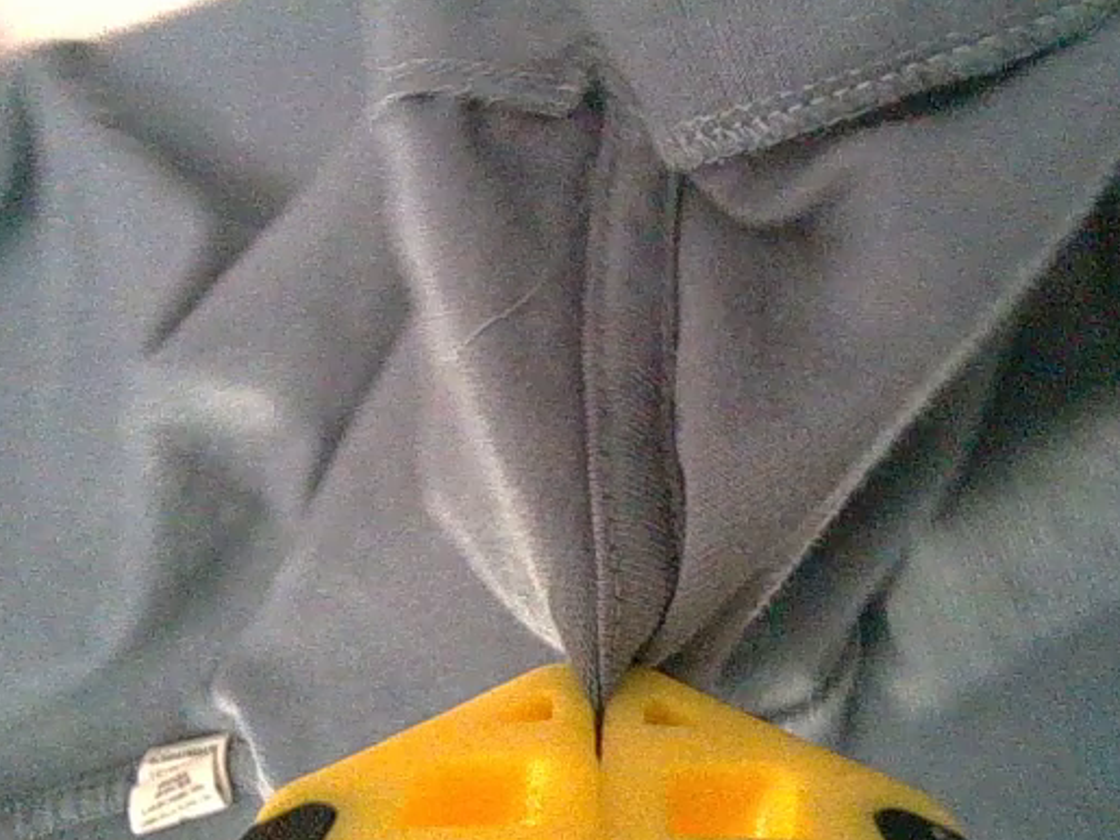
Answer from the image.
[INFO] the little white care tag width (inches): 0.7
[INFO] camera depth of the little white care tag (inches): 7.5
